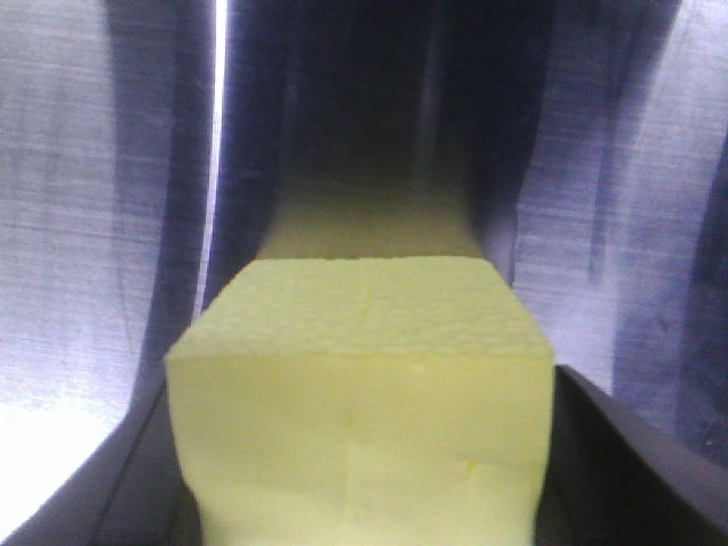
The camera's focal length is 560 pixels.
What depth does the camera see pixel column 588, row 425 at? About 8.6 centimetres
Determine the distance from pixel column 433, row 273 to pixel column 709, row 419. About 9.4 centimetres
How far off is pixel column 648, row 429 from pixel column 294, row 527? About 5.2 centimetres
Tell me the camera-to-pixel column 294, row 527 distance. About 7.5 centimetres
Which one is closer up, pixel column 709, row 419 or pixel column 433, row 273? Pixel column 433, row 273
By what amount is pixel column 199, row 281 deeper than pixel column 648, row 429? About 6.1 centimetres
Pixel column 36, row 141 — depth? About 13.6 centimetres
